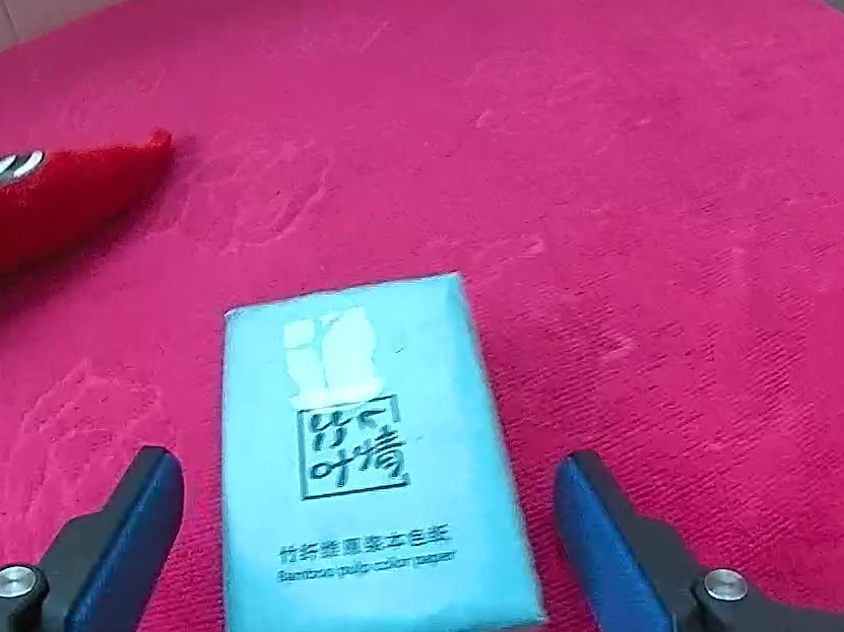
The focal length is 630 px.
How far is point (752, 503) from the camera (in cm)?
11.2
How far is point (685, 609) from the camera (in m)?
0.07
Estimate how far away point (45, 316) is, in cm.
18.0
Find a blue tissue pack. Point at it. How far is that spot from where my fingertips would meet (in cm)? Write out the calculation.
Where the fingertips would meet: pixel (368, 463), depth ≈ 12.9 cm
Blue tissue pack: pixel (372, 517), depth ≈ 9.5 cm
Ahead = object depth − fingertip depth = 9.5 − 12.9 = -3.4 cm
Right of the fingertips ≈ 0.0 cm
Down from the fingertips ≈ 0.0 cm
Straight-line distance = √(ahead² + right² + down²) = √((-3.4)² + 0.0² + 0.0²) = 3.4 cm
